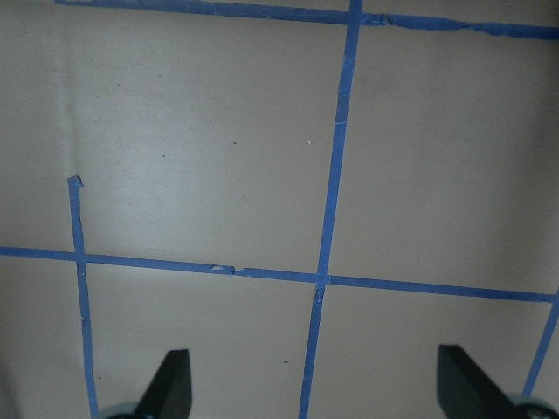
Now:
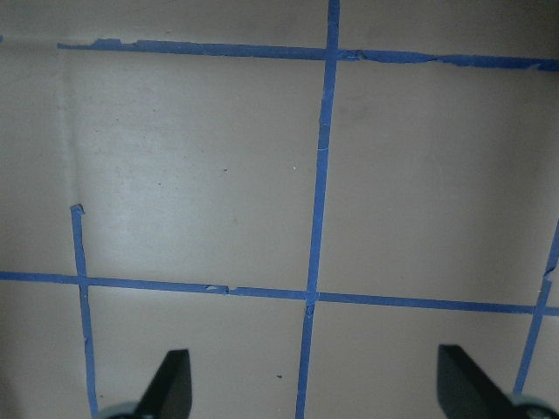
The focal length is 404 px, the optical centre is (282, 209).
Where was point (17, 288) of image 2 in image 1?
[10, 264]
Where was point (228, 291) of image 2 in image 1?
[234, 271]
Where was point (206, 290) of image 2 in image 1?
[211, 270]
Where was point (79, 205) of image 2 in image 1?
[77, 177]
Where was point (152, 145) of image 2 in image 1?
[156, 113]
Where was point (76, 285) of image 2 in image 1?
[73, 262]
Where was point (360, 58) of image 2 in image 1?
[385, 23]
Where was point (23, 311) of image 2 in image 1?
[16, 288]
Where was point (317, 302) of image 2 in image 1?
[327, 285]
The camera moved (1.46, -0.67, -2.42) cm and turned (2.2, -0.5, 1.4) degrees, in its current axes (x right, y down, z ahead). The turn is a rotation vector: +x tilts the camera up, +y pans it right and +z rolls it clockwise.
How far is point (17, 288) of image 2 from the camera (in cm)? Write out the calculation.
Match in image 1: (10, 264)
Lens distortion: small
Corrected for the turn = (10, 264) rotated by (-2.2, 0.5, -1.4) degrees = (15, 286)
Disparity in x = 15 − 17 = -2 px, too small to triangulate
Depth ≈ 43.9 cm
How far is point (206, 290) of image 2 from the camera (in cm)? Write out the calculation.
Match in image 1: (211, 270)
Lens distortion: small
Corrected for the turn = (211, 270) rotated by (-2.2, 0.5, -1.4) degrees = (216, 288)
Disparity in x = 216 − 206 = 10 px
Pixels from centre = 216 − 282 = -66 px
Depth = (focal length × move right − pixels from centre × move ahead) / disparity = (404 × 1.46 − (-66) × (-2.42)) / 10 = (589.84 − 159.72) / 10 = 430.12 / 10 = 43.0 cm
